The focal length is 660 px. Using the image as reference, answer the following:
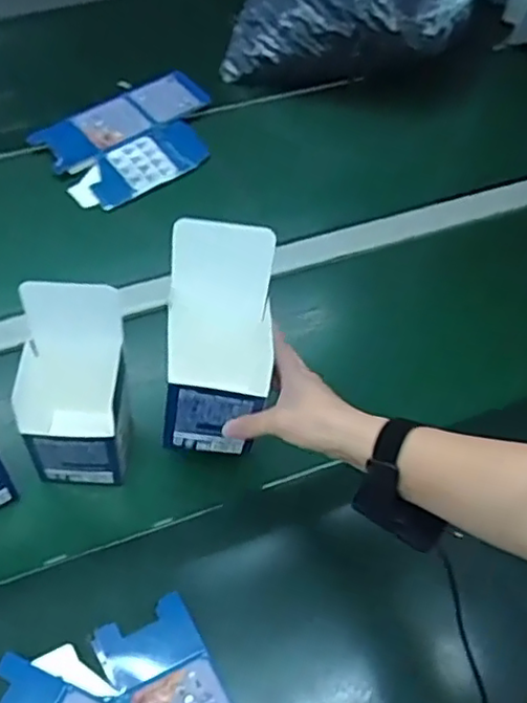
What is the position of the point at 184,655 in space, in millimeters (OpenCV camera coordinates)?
(-66, 257, 521)

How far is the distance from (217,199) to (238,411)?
0.42 metres

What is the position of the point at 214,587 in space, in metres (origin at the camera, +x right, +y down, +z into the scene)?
(-0.046, 0.218, 0.581)

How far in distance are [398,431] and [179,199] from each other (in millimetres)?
483

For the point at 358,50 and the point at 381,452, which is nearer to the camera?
the point at 381,452

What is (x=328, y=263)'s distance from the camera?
2.757ft

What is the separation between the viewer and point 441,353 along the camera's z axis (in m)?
1.05

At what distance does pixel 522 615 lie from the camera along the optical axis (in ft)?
1.97

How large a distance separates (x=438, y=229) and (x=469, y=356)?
0.25m

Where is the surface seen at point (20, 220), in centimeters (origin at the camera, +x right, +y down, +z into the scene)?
(-30.1, -15.5, 82.3)

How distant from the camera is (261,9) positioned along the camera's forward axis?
0.94 m

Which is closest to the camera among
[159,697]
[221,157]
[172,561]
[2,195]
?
[159,697]

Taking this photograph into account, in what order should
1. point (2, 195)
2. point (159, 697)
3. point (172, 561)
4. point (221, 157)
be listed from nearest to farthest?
1. point (159, 697)
2. point (172, 561)
3. point (2, 195)
4. point (221, 157)

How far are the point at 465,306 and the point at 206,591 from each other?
617 millimetres

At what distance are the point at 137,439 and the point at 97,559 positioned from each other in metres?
0.14

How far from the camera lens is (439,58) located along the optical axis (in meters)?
1.02

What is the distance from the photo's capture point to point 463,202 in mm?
915

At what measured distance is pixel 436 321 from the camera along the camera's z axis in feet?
3.31

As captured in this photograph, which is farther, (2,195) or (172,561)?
(2,195)

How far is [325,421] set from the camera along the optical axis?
519 millimetres

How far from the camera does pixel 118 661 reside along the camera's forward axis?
0.51 m

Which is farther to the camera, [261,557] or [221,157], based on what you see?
[221,157]

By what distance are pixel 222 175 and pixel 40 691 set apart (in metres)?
0.66
